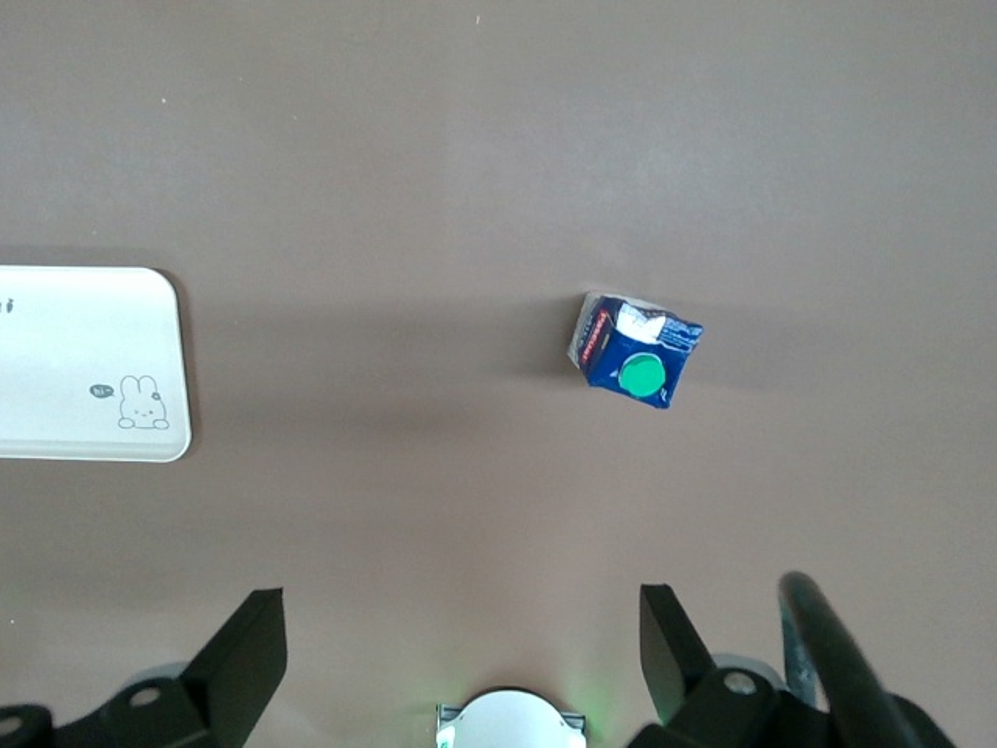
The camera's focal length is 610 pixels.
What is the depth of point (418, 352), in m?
0.653
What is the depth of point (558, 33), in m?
0.572
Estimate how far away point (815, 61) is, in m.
0.565
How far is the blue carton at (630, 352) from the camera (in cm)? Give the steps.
Actual size ≈ 7.1 cm
Opposite edges: (617, 392), (648, 302)
Size in the image = sqrt((648 - 617)^2 + (392 - 302)^2) = 95 px
Depth = focal length * actual size / size in the image = 610 * 7.1 / 95 = 45.6 cm
